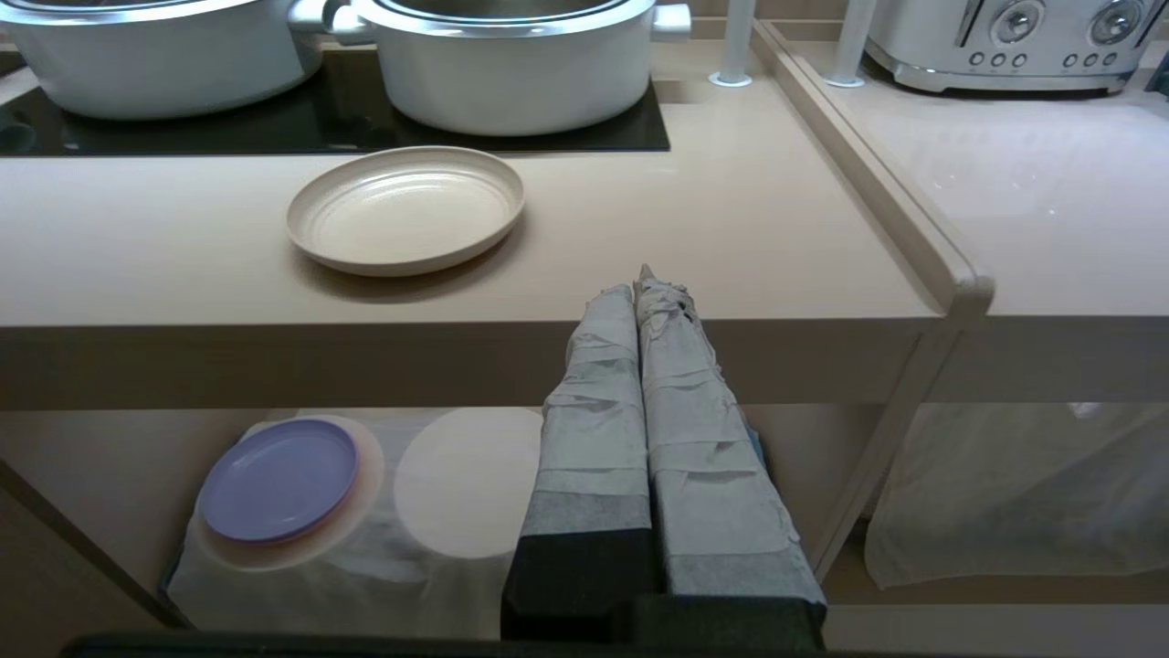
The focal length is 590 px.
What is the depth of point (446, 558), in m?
0.717
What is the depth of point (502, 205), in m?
0.521
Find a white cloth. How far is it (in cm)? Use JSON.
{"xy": [1025, 494], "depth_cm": 74.1}
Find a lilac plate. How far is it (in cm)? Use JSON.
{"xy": [278, 482], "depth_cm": 78.1}
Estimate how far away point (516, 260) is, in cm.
46.1
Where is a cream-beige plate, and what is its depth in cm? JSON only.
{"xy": [415, 206], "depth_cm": 52.2}
